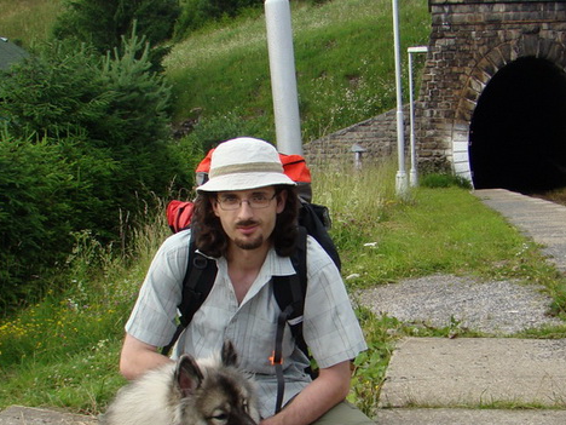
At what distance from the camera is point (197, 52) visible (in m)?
41.4

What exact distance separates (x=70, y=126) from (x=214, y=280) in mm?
9294

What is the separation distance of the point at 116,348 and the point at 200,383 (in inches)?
163

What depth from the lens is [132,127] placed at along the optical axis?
508 inches

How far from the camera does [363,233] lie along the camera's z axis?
442 inches

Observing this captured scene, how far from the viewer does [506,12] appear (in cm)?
2454

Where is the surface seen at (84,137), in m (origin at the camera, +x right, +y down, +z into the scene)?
(-3.09, -1.15, 11.85)

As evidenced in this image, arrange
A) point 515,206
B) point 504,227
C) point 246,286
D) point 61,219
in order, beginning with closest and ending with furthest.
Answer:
point 246,286 < point 61,219 < point 504,227 < point 515,206

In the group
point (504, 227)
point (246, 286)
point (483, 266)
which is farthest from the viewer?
point (504, 227)

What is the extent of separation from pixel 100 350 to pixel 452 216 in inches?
369

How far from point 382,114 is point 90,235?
18.3 meters

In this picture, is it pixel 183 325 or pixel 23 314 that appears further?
pixel 23 314

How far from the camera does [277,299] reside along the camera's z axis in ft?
10.6

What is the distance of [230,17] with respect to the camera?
5364cm

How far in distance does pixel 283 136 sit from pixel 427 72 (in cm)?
1957

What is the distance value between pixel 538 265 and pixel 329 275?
5.28 m

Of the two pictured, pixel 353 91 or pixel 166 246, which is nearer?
pixel 166 246

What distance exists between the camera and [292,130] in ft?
22.5

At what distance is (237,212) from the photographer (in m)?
3.12

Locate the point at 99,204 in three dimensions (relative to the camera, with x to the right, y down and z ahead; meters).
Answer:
(-2.67, -0.11, 11.00)

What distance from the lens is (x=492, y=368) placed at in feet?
15.1

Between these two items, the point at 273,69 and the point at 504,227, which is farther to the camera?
the point at 504,227

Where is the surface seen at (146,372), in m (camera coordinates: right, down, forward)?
(-0.53, 0.62, 2.87)
